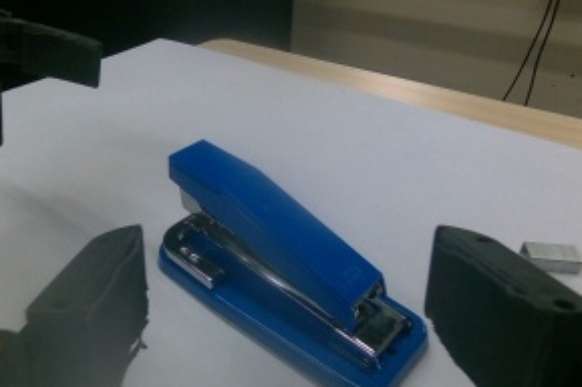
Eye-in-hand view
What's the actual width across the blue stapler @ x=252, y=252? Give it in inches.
approx. 2.3 in
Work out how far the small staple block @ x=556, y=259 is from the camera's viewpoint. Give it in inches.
approx. 8.2 in
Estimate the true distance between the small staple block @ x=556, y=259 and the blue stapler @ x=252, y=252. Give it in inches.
approx. 5.8 in
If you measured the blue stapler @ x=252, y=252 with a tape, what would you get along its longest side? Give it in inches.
approx. 5.0 in
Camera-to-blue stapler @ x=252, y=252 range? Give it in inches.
approx. 7.8 in
